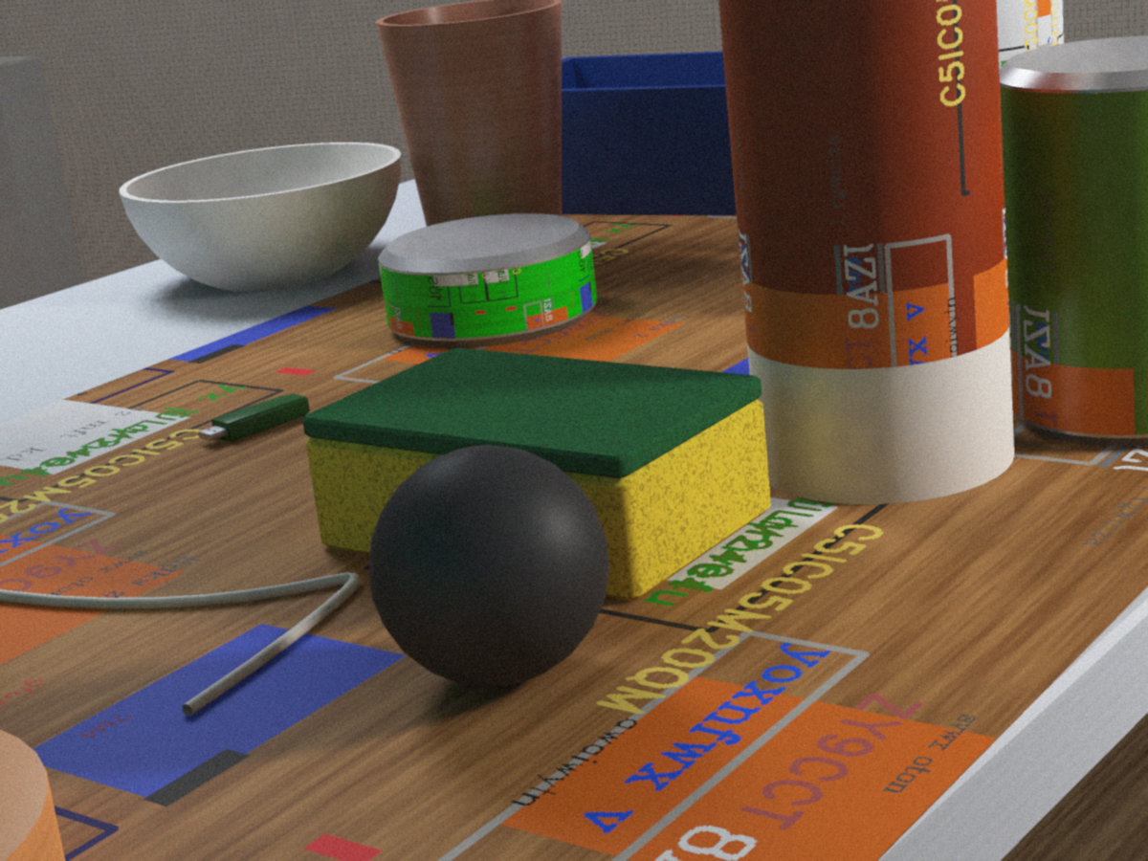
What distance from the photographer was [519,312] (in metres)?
0.756

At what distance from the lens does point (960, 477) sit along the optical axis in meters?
0.559

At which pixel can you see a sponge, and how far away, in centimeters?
(583, 417), 53.1 centimeters

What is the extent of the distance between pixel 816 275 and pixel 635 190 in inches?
16.69

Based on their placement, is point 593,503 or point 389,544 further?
point 593,503

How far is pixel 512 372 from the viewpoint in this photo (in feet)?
1.900

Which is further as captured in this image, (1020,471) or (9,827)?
(1020,471)

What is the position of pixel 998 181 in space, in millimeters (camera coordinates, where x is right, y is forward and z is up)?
(118, 550, 69)

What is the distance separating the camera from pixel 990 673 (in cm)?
45.0

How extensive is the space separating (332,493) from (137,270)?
0.442 metres

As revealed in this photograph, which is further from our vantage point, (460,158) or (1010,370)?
(460,158)

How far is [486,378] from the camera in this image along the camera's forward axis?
0.576 m

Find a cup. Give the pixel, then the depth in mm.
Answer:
(479,105), 841 mm

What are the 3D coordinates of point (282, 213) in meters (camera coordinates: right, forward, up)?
(-0.125, 0.850, 0.093)

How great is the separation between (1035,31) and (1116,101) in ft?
0.508

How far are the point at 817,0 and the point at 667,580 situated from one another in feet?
0.515

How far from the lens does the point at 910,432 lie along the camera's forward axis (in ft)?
1.807

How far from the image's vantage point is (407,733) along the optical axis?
17.80 inches

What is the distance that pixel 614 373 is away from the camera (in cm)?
56.7
